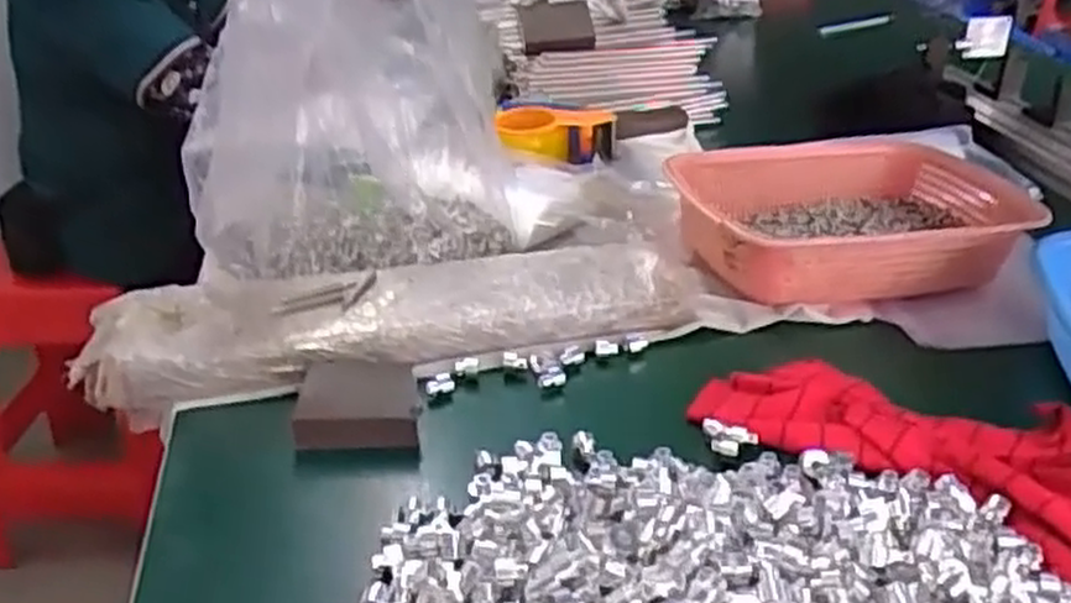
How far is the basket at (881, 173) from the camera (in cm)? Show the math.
Opposite edges: (681, 234), (1045, 205)
Physical span ≈ 32.9 cm
Span in the image = sqrt((1045 - 681)^2 + (234 - 205)^2) = 365 px
Focal length ≈ 970 px
Depth = focal length * physical span / span in the image = 970 * 32.9 / 365 = 87.4 cm
